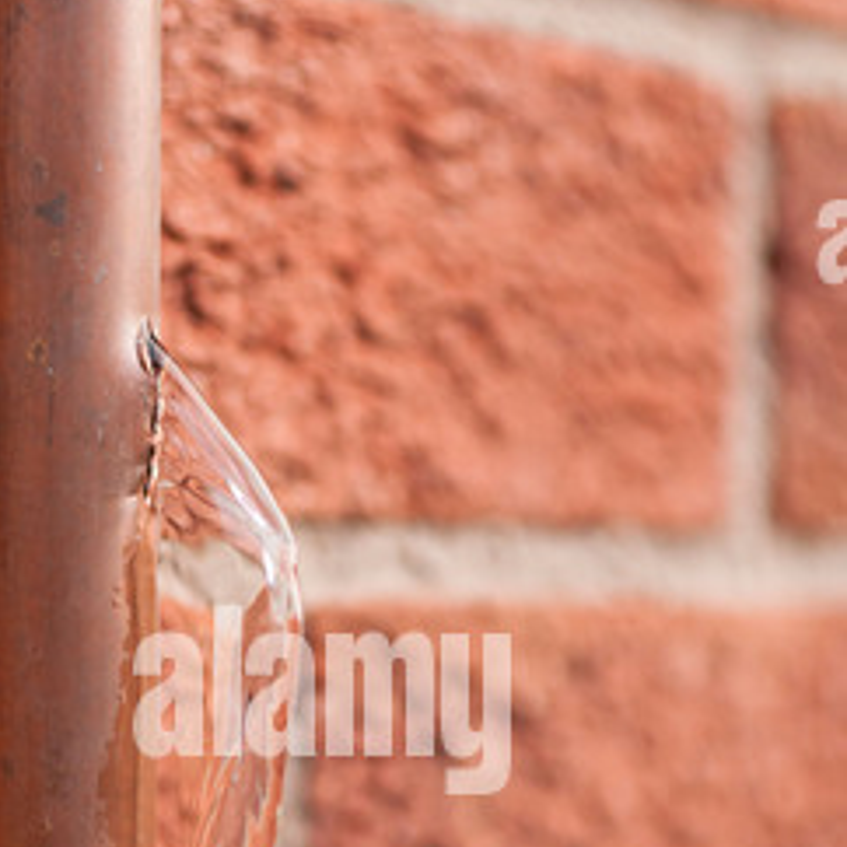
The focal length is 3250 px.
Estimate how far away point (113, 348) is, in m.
0.332
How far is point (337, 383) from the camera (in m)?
0.434
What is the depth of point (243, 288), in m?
0.421
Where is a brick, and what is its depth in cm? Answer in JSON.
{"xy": [446, 260], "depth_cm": 44.6}
